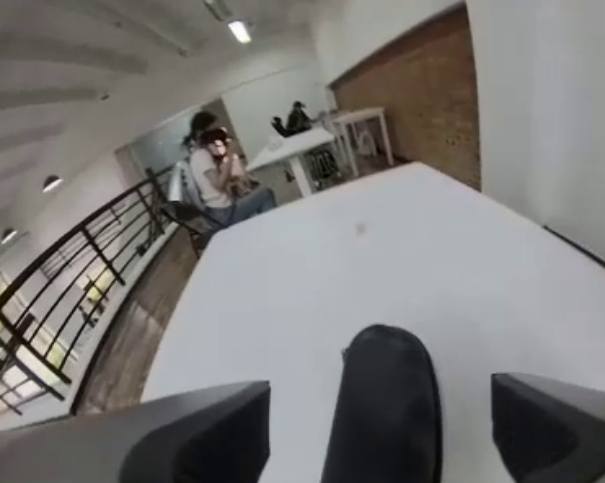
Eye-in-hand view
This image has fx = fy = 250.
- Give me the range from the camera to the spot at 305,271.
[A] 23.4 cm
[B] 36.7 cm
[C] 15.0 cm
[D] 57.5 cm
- [B] 36.7 cm
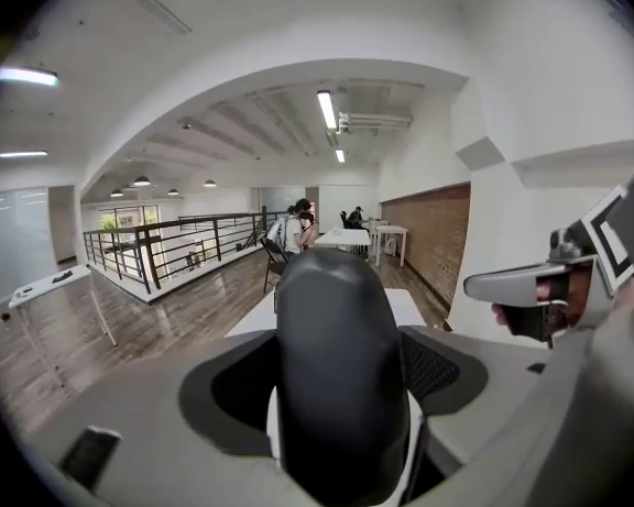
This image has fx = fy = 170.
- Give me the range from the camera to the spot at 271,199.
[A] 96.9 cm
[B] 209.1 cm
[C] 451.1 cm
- [C] 451.1 cm
